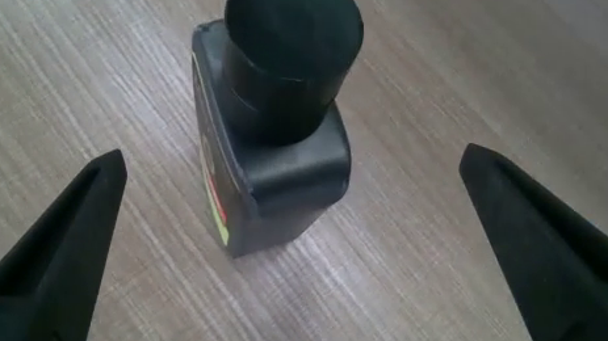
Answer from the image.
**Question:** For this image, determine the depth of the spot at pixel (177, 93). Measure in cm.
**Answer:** 23.2

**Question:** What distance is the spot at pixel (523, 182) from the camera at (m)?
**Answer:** 0.102

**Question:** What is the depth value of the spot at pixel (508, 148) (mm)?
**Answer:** 271

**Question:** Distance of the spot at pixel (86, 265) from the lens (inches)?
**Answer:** 3.5

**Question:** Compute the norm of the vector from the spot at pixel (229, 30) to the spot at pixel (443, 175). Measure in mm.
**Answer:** 191

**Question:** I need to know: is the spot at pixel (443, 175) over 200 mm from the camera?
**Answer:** Yes.

